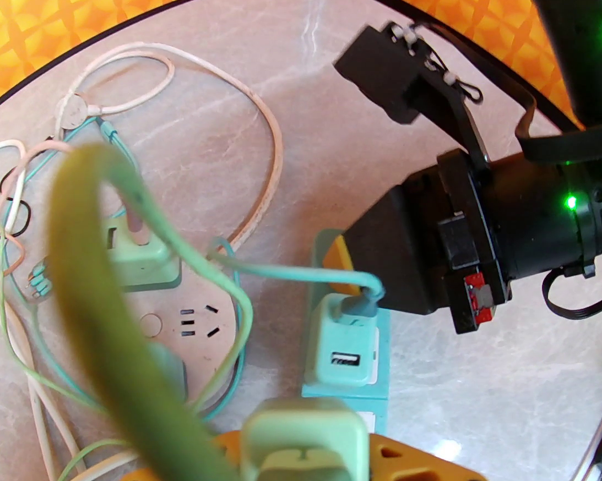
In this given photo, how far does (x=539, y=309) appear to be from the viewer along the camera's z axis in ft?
0.81

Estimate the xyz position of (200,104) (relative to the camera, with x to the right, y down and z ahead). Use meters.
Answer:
(-0.089, -0.123, 0.307)

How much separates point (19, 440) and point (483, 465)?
1.052 ft

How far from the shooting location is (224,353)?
186 mm

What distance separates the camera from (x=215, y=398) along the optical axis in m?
0.20

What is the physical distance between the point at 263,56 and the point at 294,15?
111mm

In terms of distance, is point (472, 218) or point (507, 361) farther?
point (507, 361)

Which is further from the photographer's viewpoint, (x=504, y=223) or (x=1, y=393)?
(x=1, y=393)

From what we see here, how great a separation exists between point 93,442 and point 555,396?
33.3 centimetres

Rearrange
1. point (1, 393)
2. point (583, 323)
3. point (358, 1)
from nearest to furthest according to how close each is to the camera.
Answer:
point (1, 393)
point (583, 323)
point (358, 1)

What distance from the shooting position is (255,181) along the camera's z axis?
27.3cm

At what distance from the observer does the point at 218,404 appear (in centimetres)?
19.7

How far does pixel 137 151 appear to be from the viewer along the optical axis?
0.911 ft

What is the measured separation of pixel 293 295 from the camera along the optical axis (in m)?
0.23

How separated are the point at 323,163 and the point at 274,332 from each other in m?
0.14

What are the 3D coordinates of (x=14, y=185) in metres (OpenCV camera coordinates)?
(-0.256, -0.053, 0.248)

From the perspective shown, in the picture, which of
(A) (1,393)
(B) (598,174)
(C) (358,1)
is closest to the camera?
(B) (598,174)

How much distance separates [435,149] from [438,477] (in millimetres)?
299

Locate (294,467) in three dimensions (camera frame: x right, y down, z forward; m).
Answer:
(-0.001, 0.039, 0.054)

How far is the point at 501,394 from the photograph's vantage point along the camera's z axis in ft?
0.70

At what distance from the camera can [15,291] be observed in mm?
211

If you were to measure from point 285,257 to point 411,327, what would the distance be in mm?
96

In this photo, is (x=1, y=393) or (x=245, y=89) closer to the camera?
(x=1, y=393)
